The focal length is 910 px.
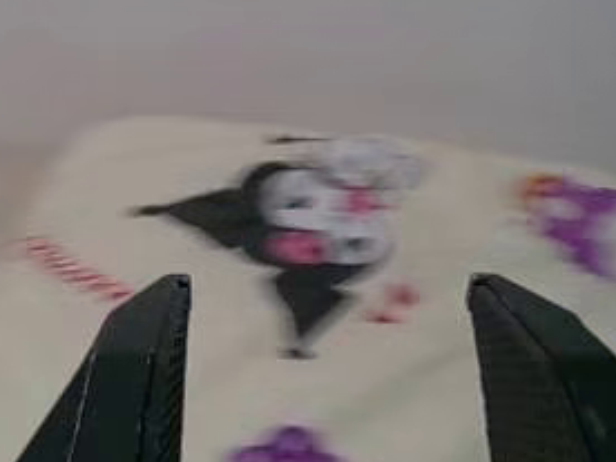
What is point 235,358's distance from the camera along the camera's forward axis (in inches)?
25.46

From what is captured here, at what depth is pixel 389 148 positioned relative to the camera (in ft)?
2.812

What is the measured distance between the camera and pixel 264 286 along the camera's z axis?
715 mm

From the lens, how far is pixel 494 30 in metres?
0.896

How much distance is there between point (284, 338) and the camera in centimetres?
67.3

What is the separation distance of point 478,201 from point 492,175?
3.9 centimetres

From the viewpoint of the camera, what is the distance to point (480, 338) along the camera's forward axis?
0.115 meters

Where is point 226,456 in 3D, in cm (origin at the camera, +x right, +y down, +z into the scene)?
(-5.1, 14.0, 57.0)

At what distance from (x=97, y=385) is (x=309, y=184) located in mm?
731

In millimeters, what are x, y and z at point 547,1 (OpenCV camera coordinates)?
(230, -223, 884)

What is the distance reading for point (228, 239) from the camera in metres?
0.752

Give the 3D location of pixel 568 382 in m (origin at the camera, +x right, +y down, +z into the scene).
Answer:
(0.024, 0.014, 0.086)

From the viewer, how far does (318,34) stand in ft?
2.958

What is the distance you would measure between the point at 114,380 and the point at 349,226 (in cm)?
70.1

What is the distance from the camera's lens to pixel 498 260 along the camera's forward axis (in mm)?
778

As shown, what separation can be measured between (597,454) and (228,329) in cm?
59.8

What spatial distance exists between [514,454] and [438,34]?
2.742 feet

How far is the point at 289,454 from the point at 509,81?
1.628 feet
